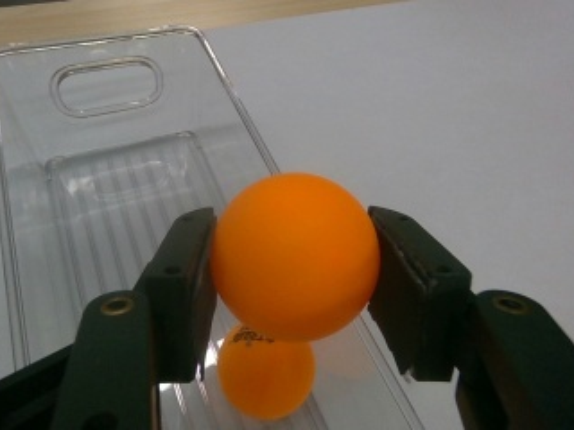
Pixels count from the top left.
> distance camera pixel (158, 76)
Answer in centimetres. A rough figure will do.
21cm.
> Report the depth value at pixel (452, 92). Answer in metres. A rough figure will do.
0.33m.
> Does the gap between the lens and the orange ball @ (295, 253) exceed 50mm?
Yes.
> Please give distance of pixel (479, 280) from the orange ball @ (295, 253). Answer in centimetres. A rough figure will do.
20cm.
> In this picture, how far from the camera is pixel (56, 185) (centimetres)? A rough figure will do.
21cm.
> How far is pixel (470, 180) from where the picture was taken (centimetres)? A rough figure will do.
28cm.
